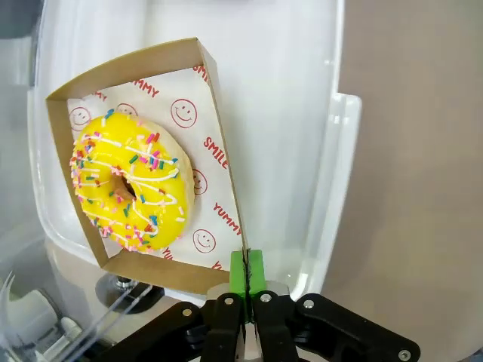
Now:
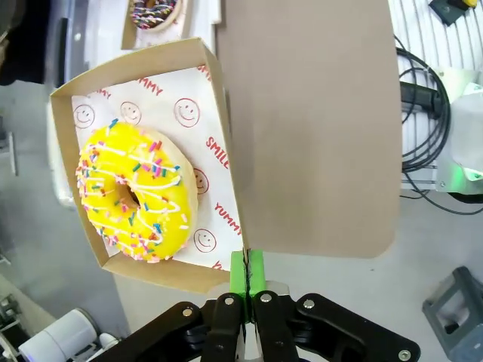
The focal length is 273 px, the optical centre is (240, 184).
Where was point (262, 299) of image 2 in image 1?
on the gripper
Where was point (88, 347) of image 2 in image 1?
[50, 330]
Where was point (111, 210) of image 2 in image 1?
moved
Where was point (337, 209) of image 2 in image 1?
[452, 317]
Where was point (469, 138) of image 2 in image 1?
out of view
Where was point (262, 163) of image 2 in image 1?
[379, 254]
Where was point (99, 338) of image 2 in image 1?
[60, 322]
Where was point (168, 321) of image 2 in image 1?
on the gripper
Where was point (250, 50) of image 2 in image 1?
[406, 32]
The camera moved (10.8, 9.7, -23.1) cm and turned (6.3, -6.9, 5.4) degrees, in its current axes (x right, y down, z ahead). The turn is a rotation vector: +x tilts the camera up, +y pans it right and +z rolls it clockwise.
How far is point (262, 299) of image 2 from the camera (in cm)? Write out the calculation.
In image 1: it moves with the camera, so can't triangulate
Estimated depth ≈ 10.3 cm
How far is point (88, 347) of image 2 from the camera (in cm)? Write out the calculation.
In image 1: (50, 330)
Lens distortion: too large to triangulate
Estimated depth ≈ 223.8 cm
